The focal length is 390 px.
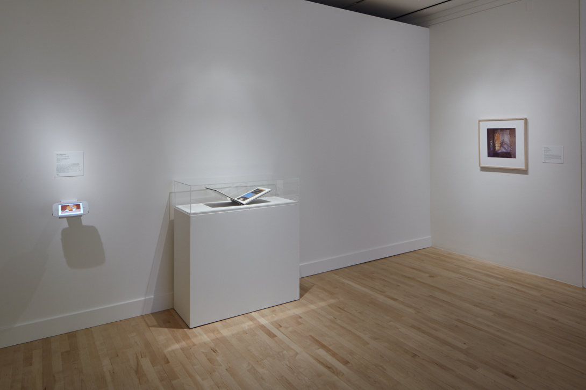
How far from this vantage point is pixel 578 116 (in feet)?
12.8

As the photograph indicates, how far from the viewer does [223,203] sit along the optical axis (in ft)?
11.8

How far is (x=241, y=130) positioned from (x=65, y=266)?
192 centimetres

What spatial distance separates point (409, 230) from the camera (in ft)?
17.4

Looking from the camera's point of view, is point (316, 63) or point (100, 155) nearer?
point (100, 155)

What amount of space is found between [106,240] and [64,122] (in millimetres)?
995

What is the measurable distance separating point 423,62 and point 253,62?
2.57 meters

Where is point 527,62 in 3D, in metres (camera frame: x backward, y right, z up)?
(-4.28, 2.55, 1.44)

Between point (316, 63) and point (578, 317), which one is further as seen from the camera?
point (316, 63)

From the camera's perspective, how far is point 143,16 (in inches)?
130

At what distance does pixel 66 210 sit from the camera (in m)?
3.03

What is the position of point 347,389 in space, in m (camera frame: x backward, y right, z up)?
(-2.39, 0.33, -1.18)

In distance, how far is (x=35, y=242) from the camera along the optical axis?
9.91 ft

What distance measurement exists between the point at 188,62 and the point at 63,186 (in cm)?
148

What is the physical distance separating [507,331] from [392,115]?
113 inches

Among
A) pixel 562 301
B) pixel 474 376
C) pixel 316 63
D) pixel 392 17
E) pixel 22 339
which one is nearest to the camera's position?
pixel 474 376

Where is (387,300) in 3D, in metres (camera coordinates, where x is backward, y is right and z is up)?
(-3.70, 0.89, -0.99)

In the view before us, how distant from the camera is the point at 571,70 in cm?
393

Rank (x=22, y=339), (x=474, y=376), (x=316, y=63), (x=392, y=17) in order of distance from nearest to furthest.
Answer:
1. (x=474, y=376)
2. (x=22, y=339)
3. (x=316, y=63)
4. (x=392, y=17)

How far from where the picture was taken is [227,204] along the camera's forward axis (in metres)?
3.58

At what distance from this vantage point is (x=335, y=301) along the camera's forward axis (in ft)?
12.2

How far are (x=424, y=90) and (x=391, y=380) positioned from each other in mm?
3999

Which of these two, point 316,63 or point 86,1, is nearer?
point 86,1
